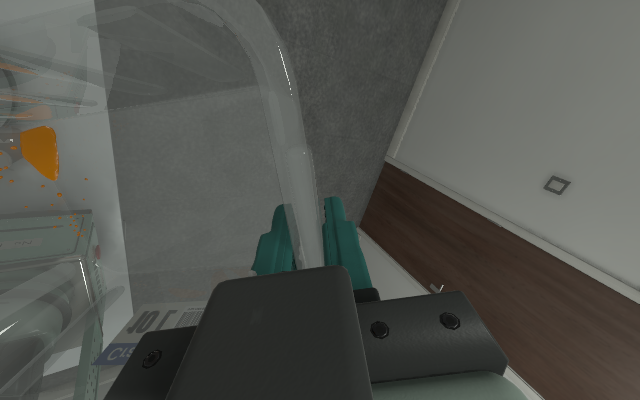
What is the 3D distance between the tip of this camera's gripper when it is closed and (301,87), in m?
1.57

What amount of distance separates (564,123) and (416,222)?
3.642 feet

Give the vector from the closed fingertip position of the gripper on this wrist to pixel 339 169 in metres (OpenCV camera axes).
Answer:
(0.173, -0.275, 1.933)

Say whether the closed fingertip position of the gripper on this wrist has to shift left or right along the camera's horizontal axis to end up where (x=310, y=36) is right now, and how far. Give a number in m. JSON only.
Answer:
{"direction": "left", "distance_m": 0.050}

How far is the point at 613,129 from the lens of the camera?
1197 mm

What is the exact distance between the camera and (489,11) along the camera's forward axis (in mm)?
1589

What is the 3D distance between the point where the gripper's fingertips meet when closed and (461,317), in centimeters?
10.6

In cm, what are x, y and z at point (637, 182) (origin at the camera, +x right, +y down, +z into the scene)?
(149.9, -8.3, 114.7)

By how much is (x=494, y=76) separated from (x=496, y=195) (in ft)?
2.55

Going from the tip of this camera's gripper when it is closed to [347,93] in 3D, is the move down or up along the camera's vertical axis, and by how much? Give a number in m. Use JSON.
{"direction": "up", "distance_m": 0.776}

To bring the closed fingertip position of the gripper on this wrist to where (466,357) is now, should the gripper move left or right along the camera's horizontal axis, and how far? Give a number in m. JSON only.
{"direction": "right", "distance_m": 0.038}

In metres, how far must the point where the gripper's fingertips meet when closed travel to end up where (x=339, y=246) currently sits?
0.05

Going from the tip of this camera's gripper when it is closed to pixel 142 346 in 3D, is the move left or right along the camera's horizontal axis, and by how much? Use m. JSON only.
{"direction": "left", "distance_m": 0.045}

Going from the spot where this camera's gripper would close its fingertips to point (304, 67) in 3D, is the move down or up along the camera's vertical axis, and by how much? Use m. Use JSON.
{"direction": "up", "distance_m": 0.822}

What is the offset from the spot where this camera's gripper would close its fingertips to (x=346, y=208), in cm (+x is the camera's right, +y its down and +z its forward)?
(27.0, 7.3, 226.3)

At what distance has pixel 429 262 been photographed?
2.03 meters

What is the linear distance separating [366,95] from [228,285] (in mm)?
1995

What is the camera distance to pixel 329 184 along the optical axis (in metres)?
2.12

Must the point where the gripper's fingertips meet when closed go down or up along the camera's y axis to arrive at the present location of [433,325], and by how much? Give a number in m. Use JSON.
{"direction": "down", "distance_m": 0.020}

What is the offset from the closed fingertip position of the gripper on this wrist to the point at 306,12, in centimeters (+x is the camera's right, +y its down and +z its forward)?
(-6.9, -104.4, 117.9)
